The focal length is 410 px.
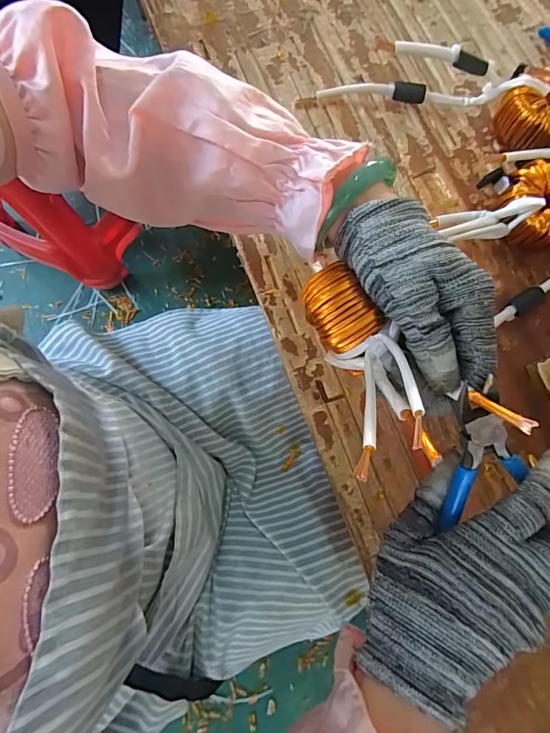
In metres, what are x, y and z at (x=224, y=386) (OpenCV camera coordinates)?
(-0.052, 0.016, 0.454)

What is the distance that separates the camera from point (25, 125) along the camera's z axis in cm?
22.8

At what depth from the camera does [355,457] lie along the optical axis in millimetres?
334

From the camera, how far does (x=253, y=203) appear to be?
0.248 metres

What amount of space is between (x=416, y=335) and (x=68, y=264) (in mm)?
1061

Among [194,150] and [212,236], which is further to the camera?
[212,236]

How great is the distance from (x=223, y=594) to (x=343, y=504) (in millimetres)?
180

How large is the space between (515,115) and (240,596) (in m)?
0.524

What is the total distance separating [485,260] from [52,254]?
1.009 meters

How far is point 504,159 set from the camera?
324 mm

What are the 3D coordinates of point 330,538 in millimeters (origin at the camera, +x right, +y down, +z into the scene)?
(57, 165, 426)

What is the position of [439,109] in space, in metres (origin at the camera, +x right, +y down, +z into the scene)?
(0.169, -0.265, 0.382)

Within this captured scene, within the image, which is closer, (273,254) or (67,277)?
(273,254)

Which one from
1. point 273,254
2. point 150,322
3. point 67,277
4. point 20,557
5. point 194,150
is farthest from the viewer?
point 67,277

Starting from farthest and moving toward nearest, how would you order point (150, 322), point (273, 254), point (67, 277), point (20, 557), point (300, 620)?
point (67, 277), point (150, 322), point (300, 620), point (273, 254), point (20, 557)

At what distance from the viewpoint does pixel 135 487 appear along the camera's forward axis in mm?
370

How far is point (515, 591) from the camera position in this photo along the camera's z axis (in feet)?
0.669

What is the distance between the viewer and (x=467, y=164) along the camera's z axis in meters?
0.377

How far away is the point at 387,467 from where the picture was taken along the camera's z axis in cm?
33.1

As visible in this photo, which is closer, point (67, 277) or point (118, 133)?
point (118, 133)

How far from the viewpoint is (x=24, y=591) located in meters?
0.190

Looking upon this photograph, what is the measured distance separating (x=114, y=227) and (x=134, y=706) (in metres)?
0.927

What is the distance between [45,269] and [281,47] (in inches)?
36.95
